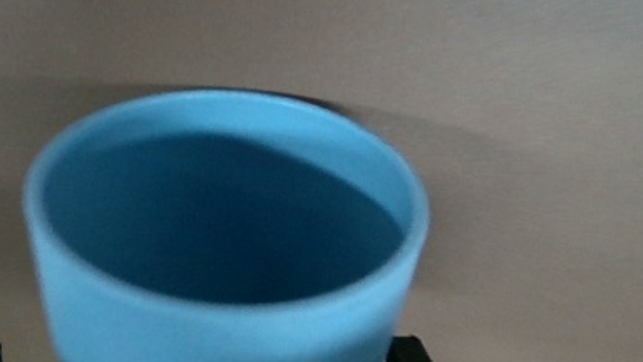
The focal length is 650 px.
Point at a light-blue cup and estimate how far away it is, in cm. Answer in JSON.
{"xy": [228, 237], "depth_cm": 17.3}
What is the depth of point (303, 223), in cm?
16.8
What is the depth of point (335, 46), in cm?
15.4
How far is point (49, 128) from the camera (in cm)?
16.8
